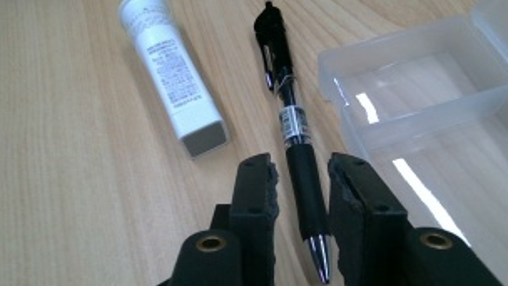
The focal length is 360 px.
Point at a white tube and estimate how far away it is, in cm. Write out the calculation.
Location: (171, 74)
Opposite edges: (154, 80), (192, 62)
Size in pixels = sqrt((192 - 154)^2 + (80 - 62)^2) = 42 px
Real size: about 1.8 cm
Distance = focal length * real size / size in pixels = 360 * 1.8 / 42 = 15.4 cm
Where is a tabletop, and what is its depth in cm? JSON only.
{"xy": [42, 208], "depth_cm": 15.5}
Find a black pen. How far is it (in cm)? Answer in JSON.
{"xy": [296, 144], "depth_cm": 14.1}
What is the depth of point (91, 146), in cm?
16.8
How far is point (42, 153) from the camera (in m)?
0.169
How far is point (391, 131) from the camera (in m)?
0.152
